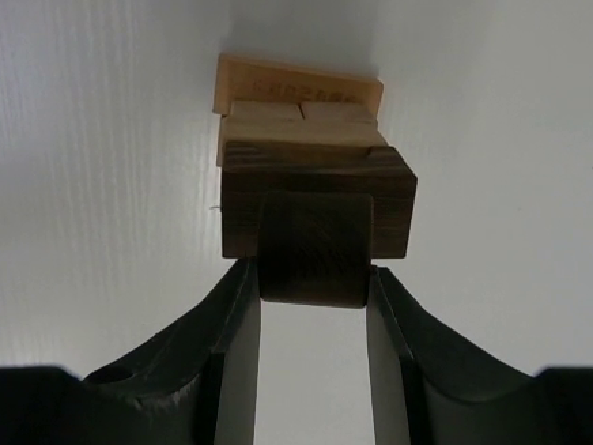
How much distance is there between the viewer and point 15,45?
232 mm

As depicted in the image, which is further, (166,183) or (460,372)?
(166,183)

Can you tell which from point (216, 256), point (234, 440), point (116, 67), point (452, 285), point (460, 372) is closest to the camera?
point (460, 372)

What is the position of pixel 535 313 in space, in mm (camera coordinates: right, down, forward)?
(147, 56, 323)

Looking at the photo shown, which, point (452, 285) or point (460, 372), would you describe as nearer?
point (460, 372)

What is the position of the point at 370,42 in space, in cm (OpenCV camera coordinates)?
(3.4, -8.3, 24.3)

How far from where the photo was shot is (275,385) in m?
0.331

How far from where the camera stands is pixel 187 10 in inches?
9.08

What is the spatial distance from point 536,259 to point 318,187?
19.6 centimetres

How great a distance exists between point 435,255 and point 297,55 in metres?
0.135

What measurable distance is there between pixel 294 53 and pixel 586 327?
0.251 metres

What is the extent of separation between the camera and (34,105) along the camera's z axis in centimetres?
24.4

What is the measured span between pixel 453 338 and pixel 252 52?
0.603 ft

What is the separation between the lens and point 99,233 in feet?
0.905

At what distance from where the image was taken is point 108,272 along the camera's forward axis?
0.286 m

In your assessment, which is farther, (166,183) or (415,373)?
(166,183)

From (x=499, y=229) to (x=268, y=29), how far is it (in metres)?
0.165

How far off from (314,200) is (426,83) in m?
0.133

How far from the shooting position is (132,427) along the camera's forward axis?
0.048 metres

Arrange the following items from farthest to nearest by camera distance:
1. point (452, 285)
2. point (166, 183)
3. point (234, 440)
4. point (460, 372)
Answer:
1. point (452, 285)
2. point (166, 183)
3. point (234, 440)
4. point (460, 372)

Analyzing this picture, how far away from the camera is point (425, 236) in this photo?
0.292 meters

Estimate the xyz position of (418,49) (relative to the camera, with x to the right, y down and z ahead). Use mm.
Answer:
(57, -81, 246)

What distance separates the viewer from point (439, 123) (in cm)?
26.3
